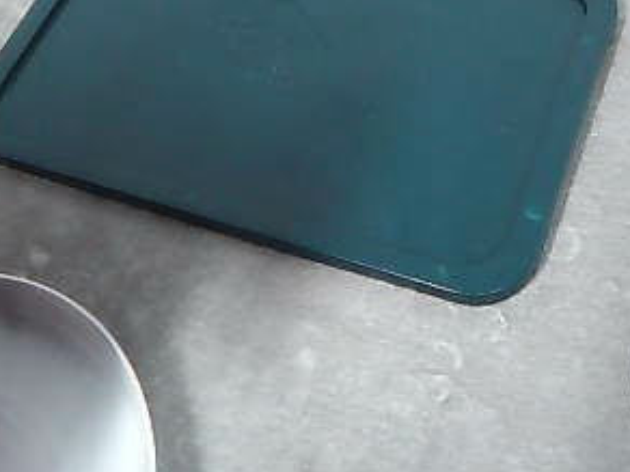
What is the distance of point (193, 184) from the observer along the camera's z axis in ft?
1.320

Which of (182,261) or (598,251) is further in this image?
(182,261)

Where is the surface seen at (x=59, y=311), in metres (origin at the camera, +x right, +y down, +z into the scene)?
(-0.096, 0.028, 0.369)

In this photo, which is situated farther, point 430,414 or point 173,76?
point 173,76

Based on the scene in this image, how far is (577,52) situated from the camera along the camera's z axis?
0.400 metres

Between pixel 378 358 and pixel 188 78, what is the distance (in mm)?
157

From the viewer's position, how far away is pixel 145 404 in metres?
0.365

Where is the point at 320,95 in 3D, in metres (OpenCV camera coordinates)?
(0.002, -0.060, 0.414)

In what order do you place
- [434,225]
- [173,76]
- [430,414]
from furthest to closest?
[173,76], [434,225], [430,414]

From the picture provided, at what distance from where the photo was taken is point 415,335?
1.185ft

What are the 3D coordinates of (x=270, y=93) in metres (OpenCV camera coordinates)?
(-0.019, -0.062, 0.419)

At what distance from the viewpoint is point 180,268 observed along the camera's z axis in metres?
0.390

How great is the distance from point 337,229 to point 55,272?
118mm

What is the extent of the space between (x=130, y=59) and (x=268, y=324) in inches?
5.92

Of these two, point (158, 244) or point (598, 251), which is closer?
point (598, 251)

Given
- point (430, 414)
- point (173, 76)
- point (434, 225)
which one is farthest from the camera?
point (173, 76)

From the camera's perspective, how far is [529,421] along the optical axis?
0.341 meters

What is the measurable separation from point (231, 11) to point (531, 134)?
152 millimetres

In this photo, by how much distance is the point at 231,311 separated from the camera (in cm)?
37.7

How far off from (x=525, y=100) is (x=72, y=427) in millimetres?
216

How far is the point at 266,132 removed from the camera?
0.410 metres

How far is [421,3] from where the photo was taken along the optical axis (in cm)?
42.9

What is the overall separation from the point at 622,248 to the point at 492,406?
7.7cm
